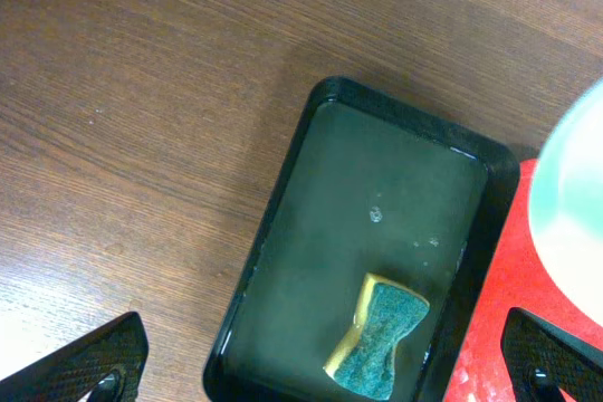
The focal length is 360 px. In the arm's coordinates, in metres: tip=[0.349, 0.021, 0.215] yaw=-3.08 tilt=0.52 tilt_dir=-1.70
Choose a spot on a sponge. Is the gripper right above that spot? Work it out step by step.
Sponge: pixel (391, 307)
Going straight down, the gripper lands at: (296, 254)
Gap right in the image ≈ 0.078 m
Gap up in the image ≈ -0.041 m
Image right, in the arm's axes = (cos(yaw), sin(yaw)) = (cos(-3.08), sin(-3.08)) = (-0.998, -0.062)
Image up, in the arm's axes = (-sin(yaw), cos(yaw)) = (0.062, -0.998)
Move = gap right × image right + gap up × image up = 0.078 × (-0.998, -0.062) + (-0.041) × (0.062, -0.998) = (-0.080, 0.036) m
Goal = tip + move = (0.349, 0.021) + (-0.080, 0.036) = (0.269, 0.057) m
Distance to move = √((-0.080)² + 0.036²) = 0.088 m
Lined up (within 0.02 m)? 0.088 ≥ 0.02, so no
